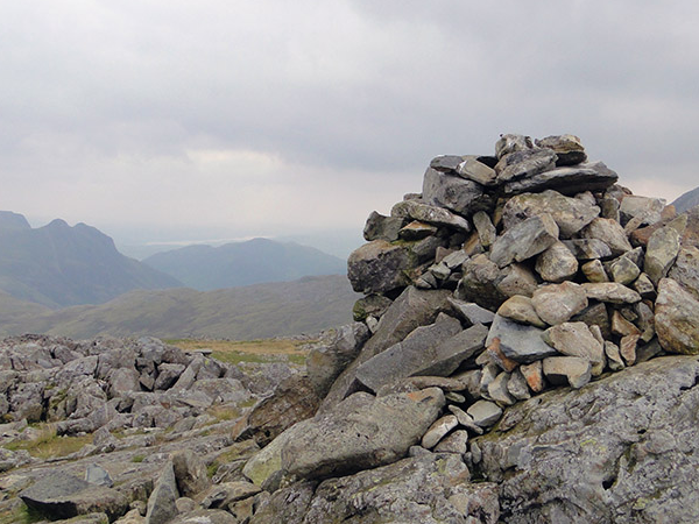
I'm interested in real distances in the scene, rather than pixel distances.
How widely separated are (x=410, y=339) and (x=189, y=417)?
2583 centimetres

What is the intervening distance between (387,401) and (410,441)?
1.25 m

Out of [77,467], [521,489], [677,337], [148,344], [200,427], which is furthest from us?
[148,344]

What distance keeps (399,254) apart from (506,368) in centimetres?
836

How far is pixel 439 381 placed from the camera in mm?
13020

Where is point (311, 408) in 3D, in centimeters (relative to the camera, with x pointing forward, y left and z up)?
(1925, 159, -621)

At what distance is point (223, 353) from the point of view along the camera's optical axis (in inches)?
3079

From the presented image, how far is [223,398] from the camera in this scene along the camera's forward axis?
43.1 metres

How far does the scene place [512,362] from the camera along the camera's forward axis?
12.2 metres

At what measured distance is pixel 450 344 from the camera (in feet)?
46.7

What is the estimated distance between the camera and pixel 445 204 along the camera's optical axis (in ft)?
61.4

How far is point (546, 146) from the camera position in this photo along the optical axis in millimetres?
18372

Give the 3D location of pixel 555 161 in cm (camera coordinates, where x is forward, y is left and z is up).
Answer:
(1700, -793, 388)

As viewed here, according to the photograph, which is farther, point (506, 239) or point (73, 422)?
point (73, 422)

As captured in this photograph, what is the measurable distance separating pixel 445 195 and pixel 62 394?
137 feet

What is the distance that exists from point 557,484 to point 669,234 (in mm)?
9299

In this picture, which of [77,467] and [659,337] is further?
[77,467]

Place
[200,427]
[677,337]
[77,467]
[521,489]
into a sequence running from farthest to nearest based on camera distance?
1. [200,427]
2. [77,467]
3. [677,337]
4. [521,489]

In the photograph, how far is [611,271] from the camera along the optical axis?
1354 cm

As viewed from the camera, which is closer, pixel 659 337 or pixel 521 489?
pixel 521 489

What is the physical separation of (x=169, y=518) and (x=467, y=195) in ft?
49.0

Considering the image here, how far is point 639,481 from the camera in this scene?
28.4 feet

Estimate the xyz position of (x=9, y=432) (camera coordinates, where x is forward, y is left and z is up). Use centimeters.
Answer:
(3478, 2575, -1294)
